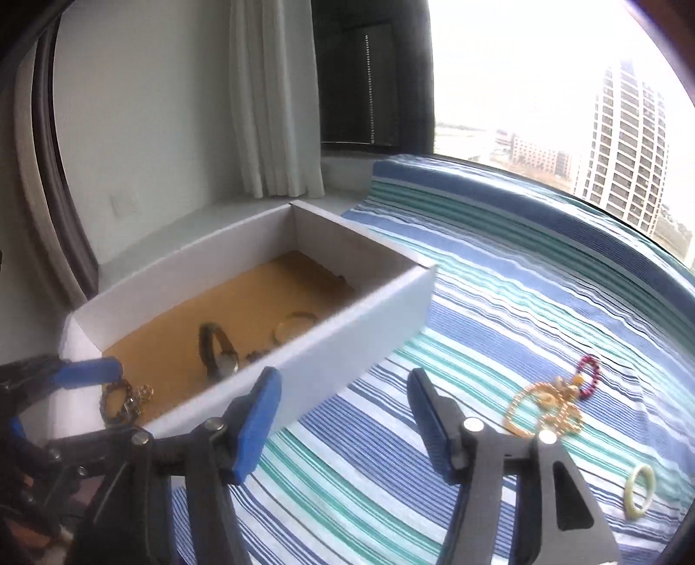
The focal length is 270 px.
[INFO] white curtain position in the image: <274, 109>
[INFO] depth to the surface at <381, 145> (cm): 80.9
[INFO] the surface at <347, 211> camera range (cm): 69.9
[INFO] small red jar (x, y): no small red jar visible
